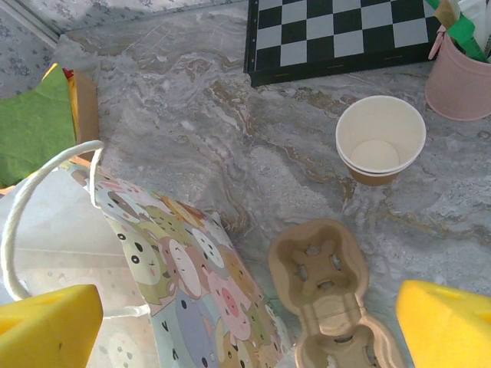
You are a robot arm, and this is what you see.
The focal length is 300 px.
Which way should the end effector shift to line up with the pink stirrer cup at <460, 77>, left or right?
My answer: right.
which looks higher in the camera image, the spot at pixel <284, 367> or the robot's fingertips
In the camera image, the robot's fingertips appear higher than the spot at pixel <284, 367>.
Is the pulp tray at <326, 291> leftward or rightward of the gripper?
Right.
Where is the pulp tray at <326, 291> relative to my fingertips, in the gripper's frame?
Go 0.096 m right, 0.198 m down and 0.200 m forward.
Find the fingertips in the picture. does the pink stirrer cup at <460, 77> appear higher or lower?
In the picture, the pink stirrer cup at <460, 77> appears higher than the fingertips.
